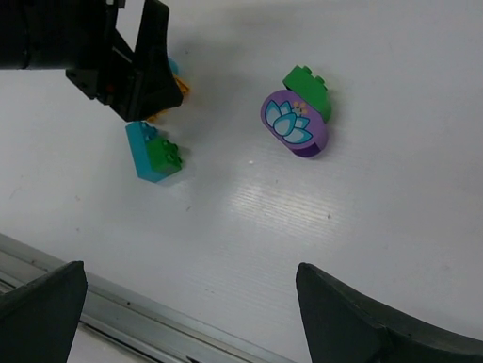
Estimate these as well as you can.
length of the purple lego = 6.7 cm
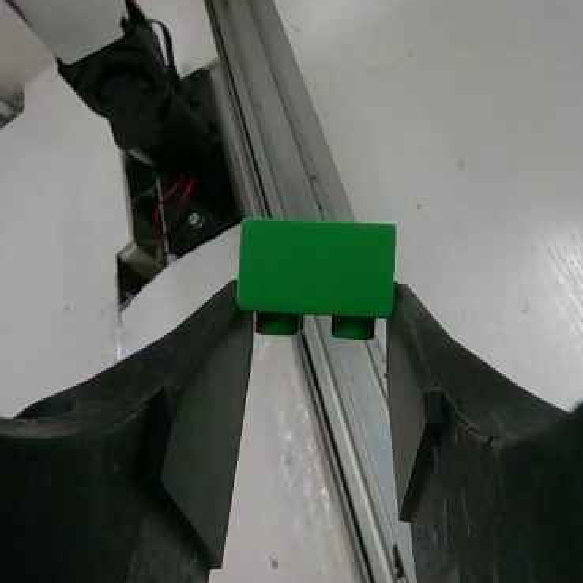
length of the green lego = 3.1 cm
